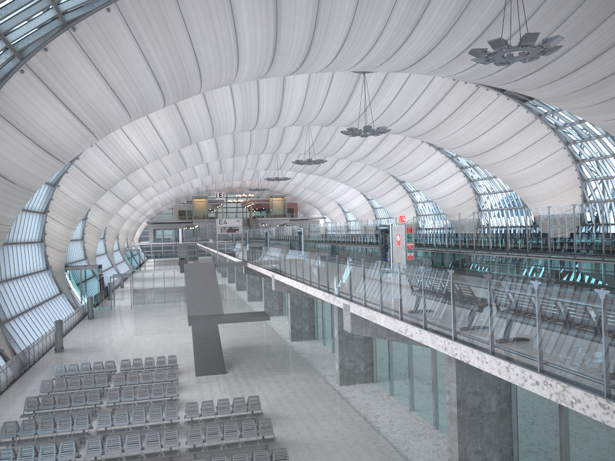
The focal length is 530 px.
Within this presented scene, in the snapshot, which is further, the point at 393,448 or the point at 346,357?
the point at 346,357

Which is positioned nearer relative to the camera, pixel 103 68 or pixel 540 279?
pixel 540 279

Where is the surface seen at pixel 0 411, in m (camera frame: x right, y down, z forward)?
(-11.96, 7.07, 20.78)

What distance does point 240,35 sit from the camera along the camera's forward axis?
25.8m

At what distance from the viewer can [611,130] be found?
3961cm

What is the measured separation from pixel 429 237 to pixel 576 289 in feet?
54.8

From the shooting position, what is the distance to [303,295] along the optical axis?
2277 cm

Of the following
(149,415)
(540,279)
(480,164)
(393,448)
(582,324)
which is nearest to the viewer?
(582,324)

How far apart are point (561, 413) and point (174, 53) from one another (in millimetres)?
21631

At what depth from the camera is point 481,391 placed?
1357cm

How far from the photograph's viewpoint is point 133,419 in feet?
60.1

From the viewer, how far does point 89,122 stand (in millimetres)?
26147

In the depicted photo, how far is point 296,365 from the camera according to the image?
26.6 m

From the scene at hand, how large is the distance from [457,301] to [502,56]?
19.6m

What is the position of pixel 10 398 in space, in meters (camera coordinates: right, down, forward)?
(-12.53, 7.08, 22.47)

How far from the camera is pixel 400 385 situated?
68.1 feet

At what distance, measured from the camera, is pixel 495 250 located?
1705 centimetres

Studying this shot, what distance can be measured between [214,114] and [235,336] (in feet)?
62.1

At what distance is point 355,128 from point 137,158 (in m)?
18.2

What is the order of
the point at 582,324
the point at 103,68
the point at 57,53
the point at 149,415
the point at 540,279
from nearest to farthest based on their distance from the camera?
the point at 582,324
the point at 540,279
the point at 149,415
the point at 57,53
the point at 103,68

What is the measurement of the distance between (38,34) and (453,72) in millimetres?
25084

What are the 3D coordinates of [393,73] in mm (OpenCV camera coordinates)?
(7022, -12795, 43392)

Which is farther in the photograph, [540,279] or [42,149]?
[42,149]
